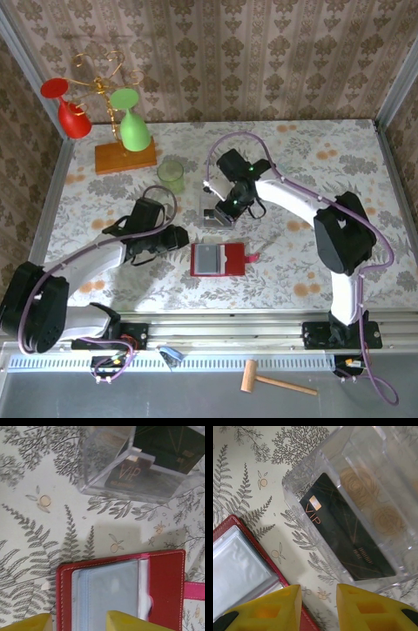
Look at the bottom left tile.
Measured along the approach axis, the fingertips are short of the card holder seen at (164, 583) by 0.104 m.
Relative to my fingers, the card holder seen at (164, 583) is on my right.
